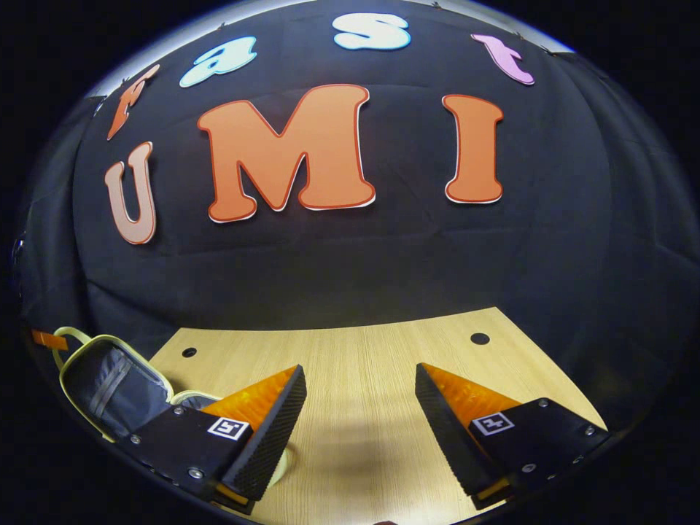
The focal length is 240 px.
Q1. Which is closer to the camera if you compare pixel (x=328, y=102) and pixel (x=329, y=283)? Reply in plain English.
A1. Of pixel (x=328, y=102) and pixel (x=329, y=283), the shallower in depth is pixel (x=328, y=102).

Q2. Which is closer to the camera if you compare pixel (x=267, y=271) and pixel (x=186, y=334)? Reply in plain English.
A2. Of pixel (x=267, y=271) and pixel (x=186, y=334), the shallower in depth is pixel (x=267, y=271).

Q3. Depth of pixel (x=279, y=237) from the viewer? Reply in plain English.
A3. In camera coordinates, pixel (x=279, y=237) has a depth of 468 mm.

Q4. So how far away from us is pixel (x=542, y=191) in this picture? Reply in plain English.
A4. The camera's distance to pixel (x=542, y=191) comes out to 438 mm.

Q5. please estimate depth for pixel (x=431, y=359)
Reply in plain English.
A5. From the look of it, pixel (x=431, y=359) is 477 mm from the camera.

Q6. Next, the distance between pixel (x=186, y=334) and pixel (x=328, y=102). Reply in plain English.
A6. The Euclidean distance from pixel (x=186, y=334) to pixel (x=328, y=102) measures 842 mm.

